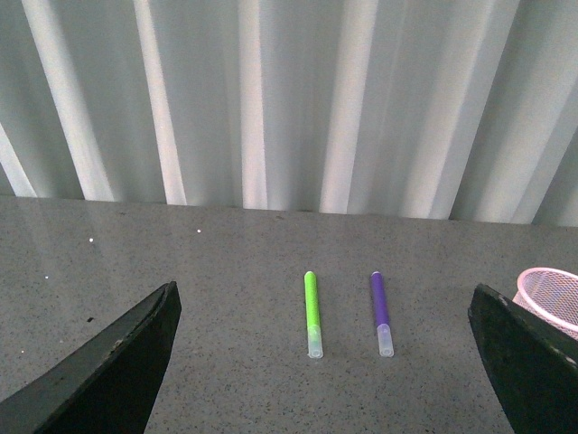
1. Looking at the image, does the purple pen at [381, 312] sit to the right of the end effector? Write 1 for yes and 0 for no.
1
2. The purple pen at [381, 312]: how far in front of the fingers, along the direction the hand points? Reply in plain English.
The fingertips would draw even with the purple pen at [381, 312] after a forward move of 10.2 inches.
